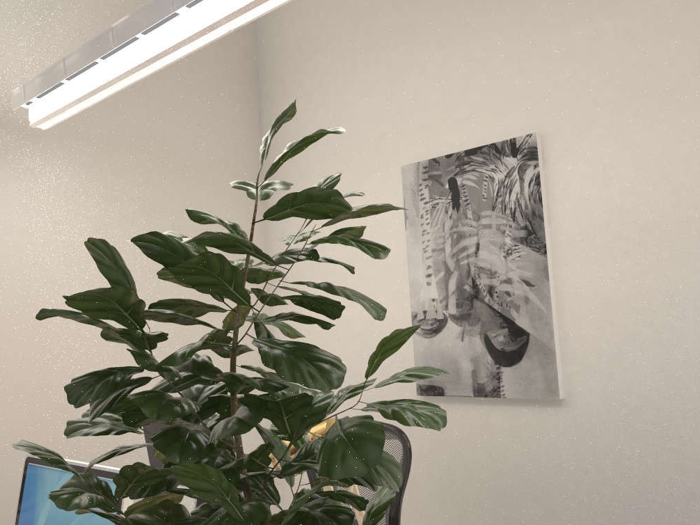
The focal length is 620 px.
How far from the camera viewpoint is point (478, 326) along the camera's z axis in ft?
9.55

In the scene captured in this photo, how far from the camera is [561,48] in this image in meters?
2.77

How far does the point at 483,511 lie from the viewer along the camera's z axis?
114 inches

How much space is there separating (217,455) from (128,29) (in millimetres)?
1637

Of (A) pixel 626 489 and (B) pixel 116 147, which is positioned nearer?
(A) pixel 626 489

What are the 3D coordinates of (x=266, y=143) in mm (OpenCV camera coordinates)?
(-112, -158, 824)

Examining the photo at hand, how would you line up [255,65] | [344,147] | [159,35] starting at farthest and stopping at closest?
[255,65] > [344,147] > [159,35]

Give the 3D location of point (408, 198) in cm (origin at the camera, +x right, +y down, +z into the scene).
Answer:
(30, -33, 320)

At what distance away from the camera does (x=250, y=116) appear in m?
3.93

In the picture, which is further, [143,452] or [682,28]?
[143,452]

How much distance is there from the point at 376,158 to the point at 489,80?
0.73 m

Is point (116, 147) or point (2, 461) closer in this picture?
point (2, 461)

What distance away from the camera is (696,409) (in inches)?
93.5

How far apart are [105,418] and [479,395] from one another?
229cm

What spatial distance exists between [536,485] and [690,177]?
1.46m

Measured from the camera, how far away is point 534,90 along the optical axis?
9.33 ft

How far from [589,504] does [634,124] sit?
161 centimetres

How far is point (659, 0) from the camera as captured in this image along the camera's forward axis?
8.30 feet

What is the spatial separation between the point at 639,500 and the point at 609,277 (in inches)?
35.7

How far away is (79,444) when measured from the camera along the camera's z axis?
283cm

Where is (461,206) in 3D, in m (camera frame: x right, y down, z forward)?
(0.54, -0.27, 3.00)

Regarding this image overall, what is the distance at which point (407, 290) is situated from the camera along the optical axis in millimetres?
3229

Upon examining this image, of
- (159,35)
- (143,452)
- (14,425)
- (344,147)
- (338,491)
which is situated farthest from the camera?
(344,147)
